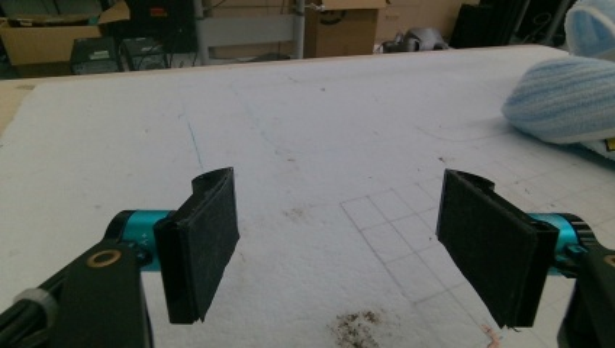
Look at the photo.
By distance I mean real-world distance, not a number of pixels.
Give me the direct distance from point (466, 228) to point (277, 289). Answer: approx 92 millimetres
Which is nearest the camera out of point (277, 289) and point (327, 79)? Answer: Closer: point (277, 289)
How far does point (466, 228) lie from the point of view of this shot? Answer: Roughly 89 millimetres.
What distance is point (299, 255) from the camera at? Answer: It's 164 millimetres away.
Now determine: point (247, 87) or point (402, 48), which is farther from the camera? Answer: Point (402, 48) is further.
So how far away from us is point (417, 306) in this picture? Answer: Close to 144 millimetres.
